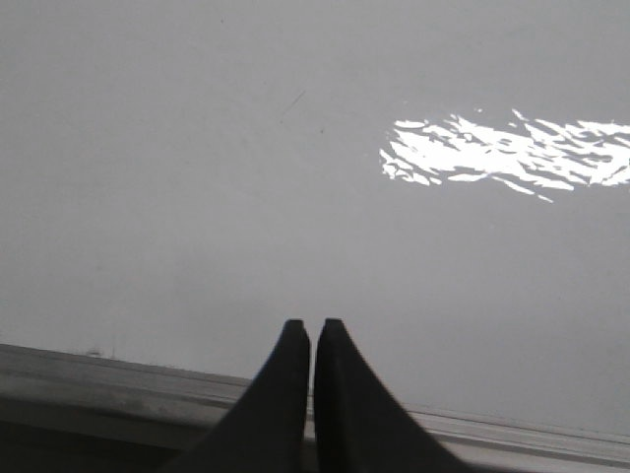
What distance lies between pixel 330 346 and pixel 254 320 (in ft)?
0.36

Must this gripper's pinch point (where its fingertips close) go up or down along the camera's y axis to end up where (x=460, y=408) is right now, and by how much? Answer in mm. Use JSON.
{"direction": "down", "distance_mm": 41}

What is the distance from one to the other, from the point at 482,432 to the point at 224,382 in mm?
101

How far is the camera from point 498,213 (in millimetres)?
211

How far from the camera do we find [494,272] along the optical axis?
0.668ft

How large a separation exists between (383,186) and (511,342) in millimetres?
83

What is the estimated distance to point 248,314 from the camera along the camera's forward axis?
0.670 ft

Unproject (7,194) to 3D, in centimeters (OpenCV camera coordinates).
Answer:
(-14.1, -1.0, 22.4)

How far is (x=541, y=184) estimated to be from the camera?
21.4cm

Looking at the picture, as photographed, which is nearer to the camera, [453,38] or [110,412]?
[110,412]

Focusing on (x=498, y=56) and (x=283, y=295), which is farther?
(x=498, y=56)

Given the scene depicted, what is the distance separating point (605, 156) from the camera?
21.6cm

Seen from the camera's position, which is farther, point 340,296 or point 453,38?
point 453,38

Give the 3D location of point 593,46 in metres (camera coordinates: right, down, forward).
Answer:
(0.131, -0.080, 0.232)

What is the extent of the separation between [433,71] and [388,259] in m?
0.09

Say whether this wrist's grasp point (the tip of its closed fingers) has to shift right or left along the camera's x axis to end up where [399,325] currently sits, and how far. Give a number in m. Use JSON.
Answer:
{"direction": "right", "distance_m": 0.035}

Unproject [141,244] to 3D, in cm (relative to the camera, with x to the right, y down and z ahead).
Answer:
(-7.7, 1.2, 21.5)

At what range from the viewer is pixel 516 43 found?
235 millimetres

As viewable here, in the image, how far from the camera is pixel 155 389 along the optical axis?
196mm

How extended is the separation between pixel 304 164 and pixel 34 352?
13.9 centimetres

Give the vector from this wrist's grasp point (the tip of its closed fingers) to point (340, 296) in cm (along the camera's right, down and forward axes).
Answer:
(1.1, 0.0, 8.8)

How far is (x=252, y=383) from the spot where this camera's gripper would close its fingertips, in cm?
3.4

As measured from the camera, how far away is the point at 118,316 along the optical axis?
20.7 cm

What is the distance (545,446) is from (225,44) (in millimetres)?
223

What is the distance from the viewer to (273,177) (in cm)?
22.1
